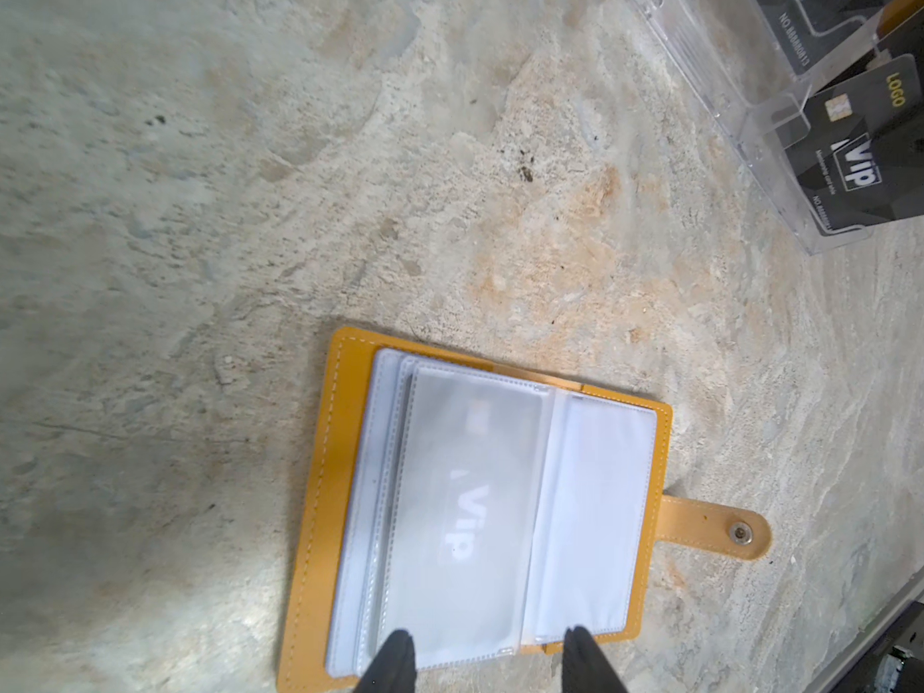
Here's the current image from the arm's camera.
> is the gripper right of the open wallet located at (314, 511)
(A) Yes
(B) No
(A)
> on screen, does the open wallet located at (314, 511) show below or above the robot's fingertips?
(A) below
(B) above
(B)
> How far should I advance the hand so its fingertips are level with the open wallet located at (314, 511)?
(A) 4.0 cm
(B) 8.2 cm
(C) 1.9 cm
(A)
